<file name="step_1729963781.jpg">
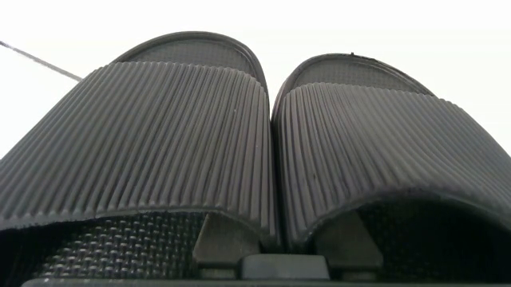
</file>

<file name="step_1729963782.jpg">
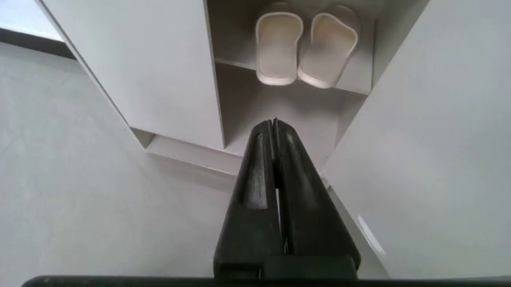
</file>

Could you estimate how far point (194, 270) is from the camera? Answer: Its depth is about 65.6cm.
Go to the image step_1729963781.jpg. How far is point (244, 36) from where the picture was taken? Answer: Point (244, 36) sits about 32.2cm away.
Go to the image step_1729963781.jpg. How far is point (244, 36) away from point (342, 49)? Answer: My estimate is 11.9cm.
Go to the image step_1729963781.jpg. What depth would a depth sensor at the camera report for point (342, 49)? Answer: 30.2cm, roughly.
